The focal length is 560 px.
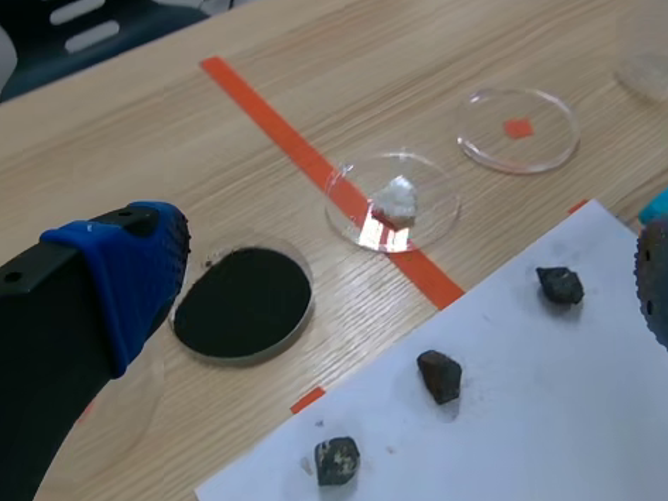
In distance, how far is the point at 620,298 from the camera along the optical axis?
32.1cm

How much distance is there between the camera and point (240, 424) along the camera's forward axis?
11.62 inches

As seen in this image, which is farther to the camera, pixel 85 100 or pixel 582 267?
pixel 85 100

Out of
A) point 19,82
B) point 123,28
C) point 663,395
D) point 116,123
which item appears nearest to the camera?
point 663,395

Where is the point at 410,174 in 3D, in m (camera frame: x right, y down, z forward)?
(0.054, -0.054, 0.393)

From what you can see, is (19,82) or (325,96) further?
(19,82)

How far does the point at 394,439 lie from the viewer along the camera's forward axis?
0.283 m

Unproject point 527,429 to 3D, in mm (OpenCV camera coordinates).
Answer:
(98, 91, 281)

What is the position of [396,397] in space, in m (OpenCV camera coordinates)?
(0.033, 0.078, 0.296)

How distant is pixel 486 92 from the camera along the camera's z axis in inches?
17.36

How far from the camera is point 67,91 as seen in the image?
0.480m

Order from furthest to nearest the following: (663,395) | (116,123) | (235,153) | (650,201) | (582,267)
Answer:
(116,123) > (235,153) > (650,201) > (582,267) > (663,395)

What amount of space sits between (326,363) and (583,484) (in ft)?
0.461

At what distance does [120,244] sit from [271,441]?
0.712ft

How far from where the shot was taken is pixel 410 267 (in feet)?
1.133

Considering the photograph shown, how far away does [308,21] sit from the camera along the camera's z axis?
521 millimetres

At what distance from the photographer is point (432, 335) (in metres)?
0.316

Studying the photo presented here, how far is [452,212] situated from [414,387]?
127 mm

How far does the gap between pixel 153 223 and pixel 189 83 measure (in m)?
0.405

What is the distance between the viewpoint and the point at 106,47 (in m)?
1.057

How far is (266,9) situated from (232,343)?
0.366 m

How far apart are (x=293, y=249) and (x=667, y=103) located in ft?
1.030

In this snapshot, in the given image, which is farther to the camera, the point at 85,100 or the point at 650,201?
the point at 85,100
